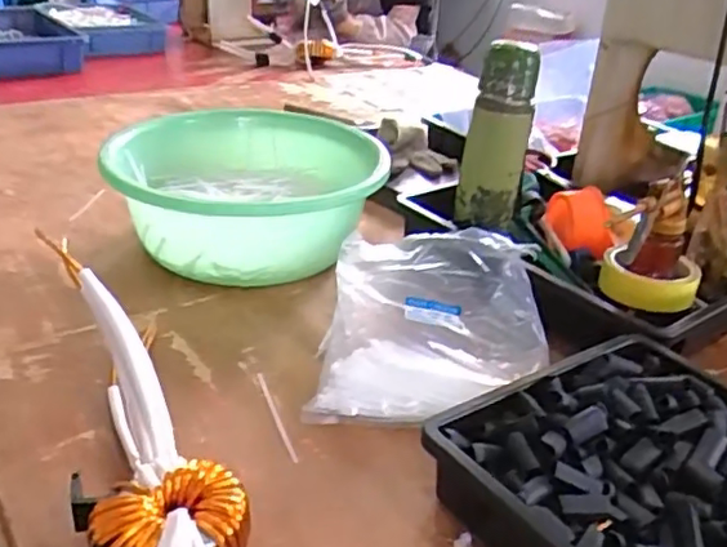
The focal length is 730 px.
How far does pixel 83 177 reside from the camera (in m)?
1.019

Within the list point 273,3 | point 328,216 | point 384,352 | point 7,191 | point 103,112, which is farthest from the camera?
point 273,3

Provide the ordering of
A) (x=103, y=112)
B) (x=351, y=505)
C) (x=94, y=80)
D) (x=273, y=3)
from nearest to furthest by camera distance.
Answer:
(x=351, y=505), (x=103, y=112), (x=94, y=80), (x=273, y=3)

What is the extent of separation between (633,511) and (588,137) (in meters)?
0.668

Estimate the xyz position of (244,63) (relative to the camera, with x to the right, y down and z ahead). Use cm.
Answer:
(-27.7, -48.7, 169.0)

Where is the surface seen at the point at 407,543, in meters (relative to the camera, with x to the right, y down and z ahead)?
(0.030, 0.184, 0.495)

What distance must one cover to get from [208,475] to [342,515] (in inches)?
4.03

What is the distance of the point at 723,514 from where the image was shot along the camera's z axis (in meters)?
0.473

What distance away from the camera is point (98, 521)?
1.452ft

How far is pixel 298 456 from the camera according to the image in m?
0.564

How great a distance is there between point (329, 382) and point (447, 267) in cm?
17.7

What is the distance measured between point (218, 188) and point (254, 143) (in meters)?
0.089

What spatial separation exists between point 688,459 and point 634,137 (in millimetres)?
658

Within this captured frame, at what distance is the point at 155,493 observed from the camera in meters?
0.459

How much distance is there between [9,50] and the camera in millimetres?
1524

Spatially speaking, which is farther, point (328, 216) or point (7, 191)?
point (7, 191)

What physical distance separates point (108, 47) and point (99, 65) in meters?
0.051

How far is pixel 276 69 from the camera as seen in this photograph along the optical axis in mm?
1693

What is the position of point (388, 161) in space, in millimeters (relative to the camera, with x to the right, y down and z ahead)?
(28, -126, 823)

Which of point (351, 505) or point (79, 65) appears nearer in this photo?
point (351, 505)

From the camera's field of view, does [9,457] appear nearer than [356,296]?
Yes

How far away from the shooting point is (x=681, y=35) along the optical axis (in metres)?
0.866

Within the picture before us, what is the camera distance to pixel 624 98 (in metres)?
1.001
